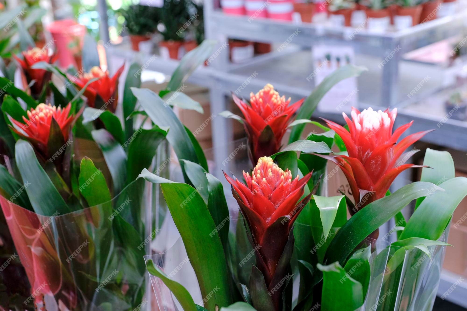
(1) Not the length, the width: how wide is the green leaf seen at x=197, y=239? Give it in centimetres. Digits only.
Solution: 5
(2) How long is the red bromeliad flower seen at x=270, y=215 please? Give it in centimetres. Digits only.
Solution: 21
